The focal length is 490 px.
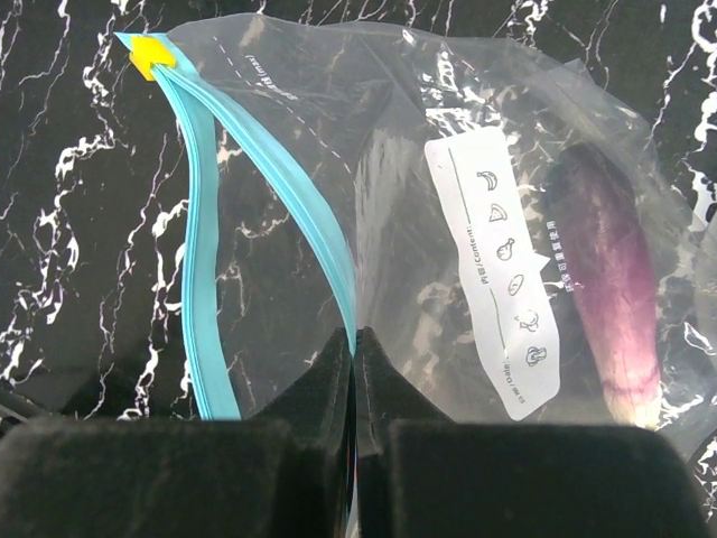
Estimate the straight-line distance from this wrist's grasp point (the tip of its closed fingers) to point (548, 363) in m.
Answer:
0.204

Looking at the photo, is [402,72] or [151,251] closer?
[402,72]

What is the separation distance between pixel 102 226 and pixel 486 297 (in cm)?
30.6

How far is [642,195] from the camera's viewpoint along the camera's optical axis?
0.942 feet

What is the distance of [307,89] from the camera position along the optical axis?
346 millimetres

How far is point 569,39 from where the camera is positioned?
30.0 centimetres

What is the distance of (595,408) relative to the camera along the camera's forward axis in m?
0.301

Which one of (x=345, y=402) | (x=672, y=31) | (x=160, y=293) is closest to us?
(x=345, y=402)

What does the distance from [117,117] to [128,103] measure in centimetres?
1.5

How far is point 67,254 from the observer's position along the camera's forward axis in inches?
15.89

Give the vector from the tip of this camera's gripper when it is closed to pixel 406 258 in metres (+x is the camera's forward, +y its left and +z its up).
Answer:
(0.181, -0.034, 0.028)

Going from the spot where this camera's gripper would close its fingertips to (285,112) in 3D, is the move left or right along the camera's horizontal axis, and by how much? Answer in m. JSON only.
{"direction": "left", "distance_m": 0.052}

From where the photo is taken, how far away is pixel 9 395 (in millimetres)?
425

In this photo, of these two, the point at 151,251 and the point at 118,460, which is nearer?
the point at 118,460

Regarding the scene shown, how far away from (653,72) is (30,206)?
0.478 meters

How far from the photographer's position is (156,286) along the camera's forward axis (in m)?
0.381

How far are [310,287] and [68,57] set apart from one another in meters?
0.282

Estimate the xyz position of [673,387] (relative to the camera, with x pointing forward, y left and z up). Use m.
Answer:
(0.286, -0.188, -0.071)

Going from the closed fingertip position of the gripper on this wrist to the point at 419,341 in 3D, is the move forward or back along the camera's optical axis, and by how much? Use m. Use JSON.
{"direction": "forward", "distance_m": 0.181}

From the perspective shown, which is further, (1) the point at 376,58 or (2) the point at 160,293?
(2) the point at 160,293

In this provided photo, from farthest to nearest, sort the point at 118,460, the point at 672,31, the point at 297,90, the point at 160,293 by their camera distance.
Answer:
the point at 160,293 → the point at 297,90 → the point at 672,31 → the point at 118,460

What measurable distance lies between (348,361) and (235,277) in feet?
0.867

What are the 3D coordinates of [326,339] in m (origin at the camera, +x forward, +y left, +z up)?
(0.345, 0.023, -0.050)

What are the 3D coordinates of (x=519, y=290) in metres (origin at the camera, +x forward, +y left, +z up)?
(0.309, -0.103, -0.014)

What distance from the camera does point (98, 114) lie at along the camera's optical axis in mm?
392

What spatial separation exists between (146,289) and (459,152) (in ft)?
0.854

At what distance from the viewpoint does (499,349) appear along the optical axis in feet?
1.030
